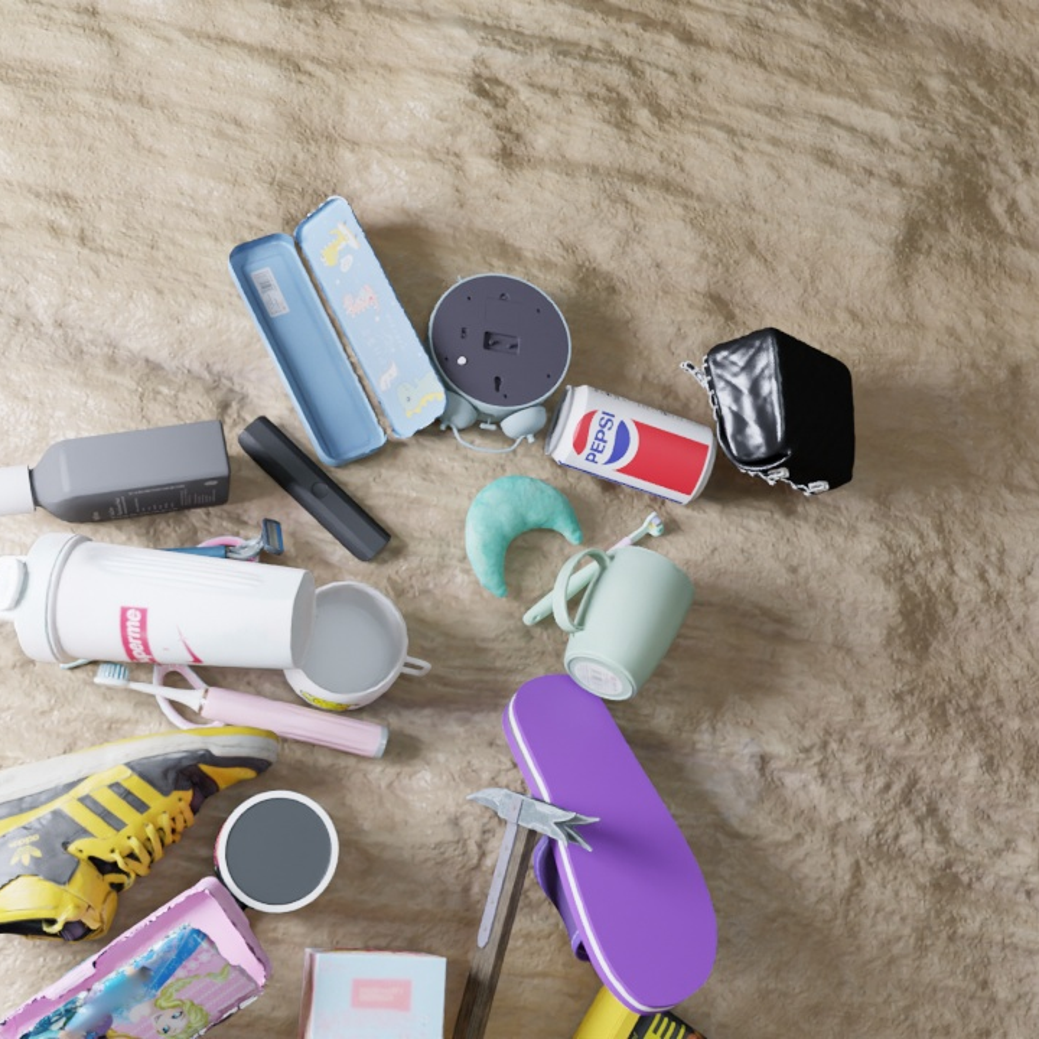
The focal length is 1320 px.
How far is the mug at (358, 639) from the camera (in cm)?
102.0
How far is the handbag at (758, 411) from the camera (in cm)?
113.7
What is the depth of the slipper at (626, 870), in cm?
102.5
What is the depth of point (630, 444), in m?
1.086
